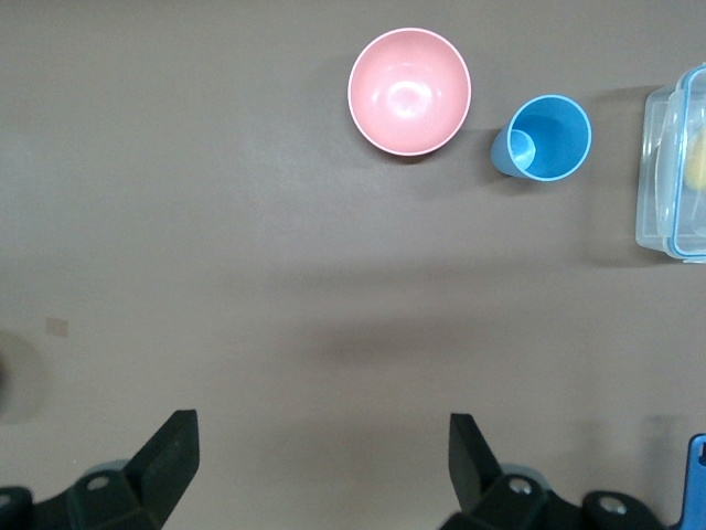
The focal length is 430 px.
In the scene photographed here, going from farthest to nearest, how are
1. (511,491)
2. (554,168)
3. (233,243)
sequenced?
(233,243) > (554,168) > (511,491)

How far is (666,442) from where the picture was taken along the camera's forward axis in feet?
1.857

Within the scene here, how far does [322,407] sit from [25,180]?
48.2 centimetres

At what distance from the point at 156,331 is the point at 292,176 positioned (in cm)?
27.4

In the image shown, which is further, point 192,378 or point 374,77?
point 192,378

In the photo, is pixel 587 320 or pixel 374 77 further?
pixel 587 320

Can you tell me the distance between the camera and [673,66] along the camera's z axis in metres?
0.505

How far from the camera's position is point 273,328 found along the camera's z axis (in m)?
0.558

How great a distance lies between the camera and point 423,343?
55.6 cm

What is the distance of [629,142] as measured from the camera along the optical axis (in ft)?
1.698

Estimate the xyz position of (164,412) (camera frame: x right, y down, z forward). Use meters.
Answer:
(-0.260, 0.198, 0.577)

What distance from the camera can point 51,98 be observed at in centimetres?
52.6

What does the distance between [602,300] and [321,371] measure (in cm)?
37.5

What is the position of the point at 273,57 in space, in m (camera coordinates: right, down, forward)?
(-0.100, -0.253, 0.514)

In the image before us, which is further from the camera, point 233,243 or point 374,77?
point 233,243

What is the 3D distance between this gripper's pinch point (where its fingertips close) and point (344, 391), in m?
0.417

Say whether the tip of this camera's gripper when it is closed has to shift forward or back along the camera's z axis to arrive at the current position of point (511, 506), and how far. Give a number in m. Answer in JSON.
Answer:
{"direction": "back", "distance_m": 0.067}

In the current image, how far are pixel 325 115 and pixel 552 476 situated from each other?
22.17 inches

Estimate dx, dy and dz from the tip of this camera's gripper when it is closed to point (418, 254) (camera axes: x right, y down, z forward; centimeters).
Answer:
(9.0, -7.5, 37.7)

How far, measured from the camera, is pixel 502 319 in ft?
1.803

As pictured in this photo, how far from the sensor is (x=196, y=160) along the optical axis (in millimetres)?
532

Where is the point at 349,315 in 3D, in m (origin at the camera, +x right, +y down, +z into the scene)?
(-0.009, 0.063, 0.553)

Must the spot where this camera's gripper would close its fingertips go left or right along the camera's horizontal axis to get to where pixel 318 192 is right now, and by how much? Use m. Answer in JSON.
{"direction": "left", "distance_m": 0.036}

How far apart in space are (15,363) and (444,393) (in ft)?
1.898

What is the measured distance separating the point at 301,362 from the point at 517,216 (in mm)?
334

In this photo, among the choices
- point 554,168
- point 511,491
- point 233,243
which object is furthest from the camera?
point 233,243

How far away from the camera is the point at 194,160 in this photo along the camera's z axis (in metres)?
0.532
